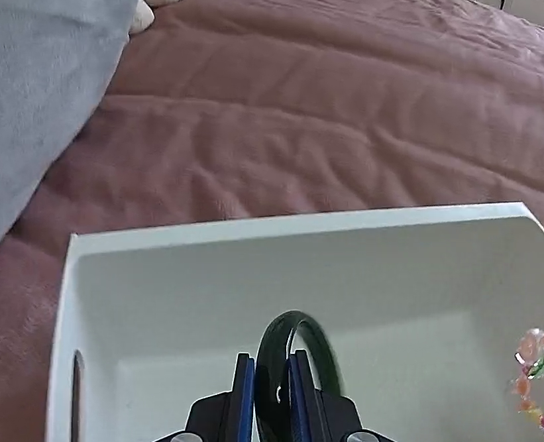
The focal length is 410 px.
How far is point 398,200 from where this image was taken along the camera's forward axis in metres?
0.362

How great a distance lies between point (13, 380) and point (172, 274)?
145 millimetres

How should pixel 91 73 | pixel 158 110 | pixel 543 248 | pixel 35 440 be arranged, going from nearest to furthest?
pixel 35 440 → pixel 543 248 → pixel 91 73 → pixel 158 110

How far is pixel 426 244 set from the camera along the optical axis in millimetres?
236

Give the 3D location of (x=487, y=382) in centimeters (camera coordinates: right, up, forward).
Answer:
(16.0, -11.5, 25.2)

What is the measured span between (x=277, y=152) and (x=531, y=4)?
1.671 meters

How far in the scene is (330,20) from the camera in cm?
57.5

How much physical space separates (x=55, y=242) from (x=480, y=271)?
0.341 metres

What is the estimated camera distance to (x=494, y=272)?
0.271 m

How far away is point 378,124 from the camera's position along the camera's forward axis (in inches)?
16.97

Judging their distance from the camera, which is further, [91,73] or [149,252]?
[91,73]

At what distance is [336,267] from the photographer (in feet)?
0.757

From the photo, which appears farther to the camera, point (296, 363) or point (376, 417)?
point (376, 417)

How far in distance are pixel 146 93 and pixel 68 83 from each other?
0.646ft

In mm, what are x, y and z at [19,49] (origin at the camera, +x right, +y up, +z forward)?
(-159, 115, 207)

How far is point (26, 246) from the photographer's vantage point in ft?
1.009

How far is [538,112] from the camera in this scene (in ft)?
1.551
